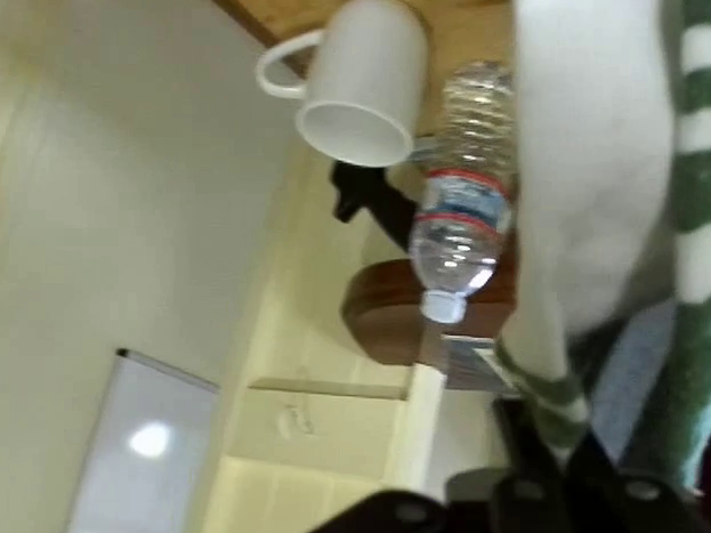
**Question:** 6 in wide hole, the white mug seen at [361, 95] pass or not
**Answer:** yep

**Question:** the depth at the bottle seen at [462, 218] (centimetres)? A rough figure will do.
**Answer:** 59 cm

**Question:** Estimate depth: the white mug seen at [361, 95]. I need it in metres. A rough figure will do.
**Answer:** 0.54 m

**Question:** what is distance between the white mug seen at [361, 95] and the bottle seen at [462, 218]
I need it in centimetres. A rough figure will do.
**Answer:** 11 cm

